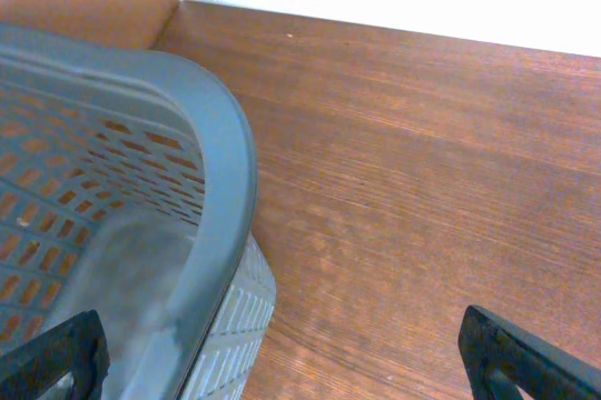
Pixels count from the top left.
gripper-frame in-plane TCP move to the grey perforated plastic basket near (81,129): Left 0.14 m and up 0.01 m
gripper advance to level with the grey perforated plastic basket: 0.17 m
